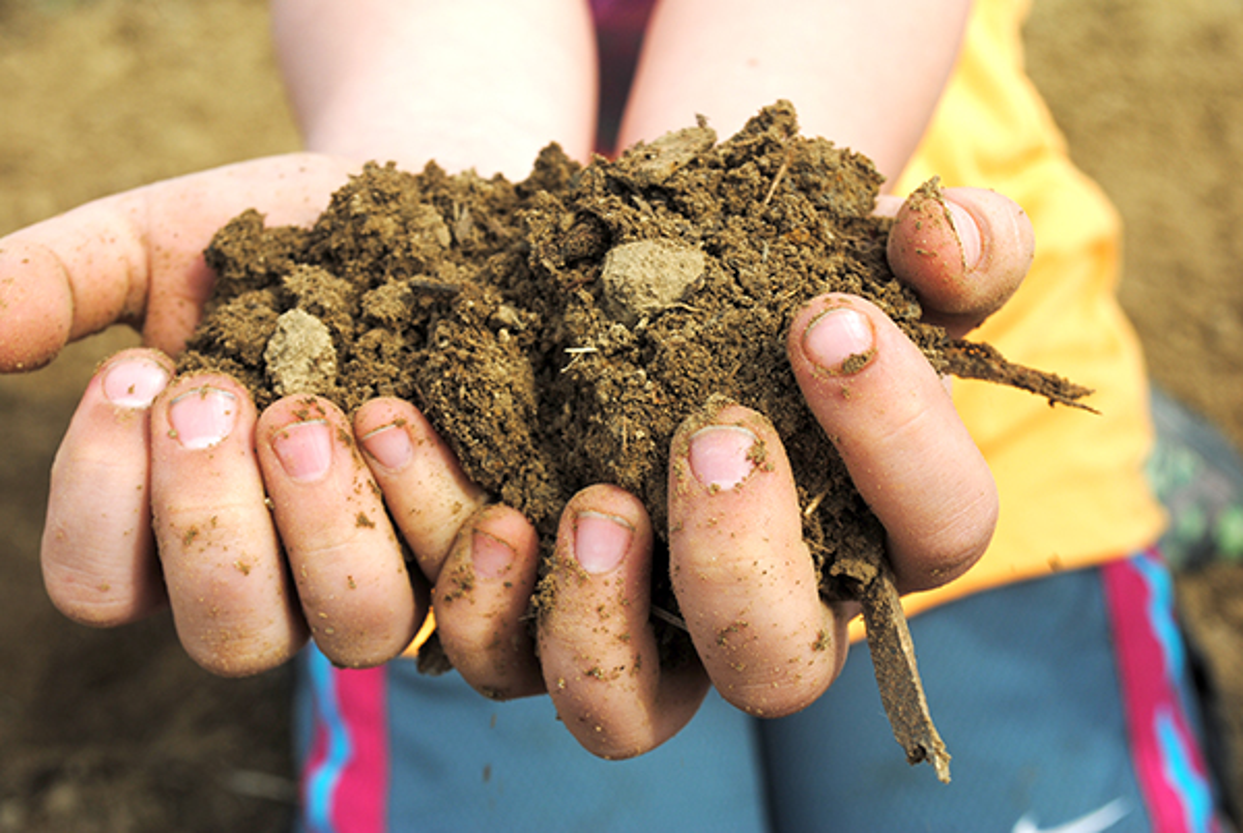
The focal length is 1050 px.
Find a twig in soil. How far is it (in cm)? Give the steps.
Position in the image: (893, 657)
Edges: (856, 556), (941, 782)
Size in the image = √((941 − 856)² + (782 − 556)²) = 241 px
Actual size ≈ 3.0 cm
Depth = focal length × actual size / size in the image = 1050 × 3.0 / 241 = 13.1 cm
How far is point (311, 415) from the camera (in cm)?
13.6
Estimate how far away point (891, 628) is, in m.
0.130
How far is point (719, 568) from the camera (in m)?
0.124
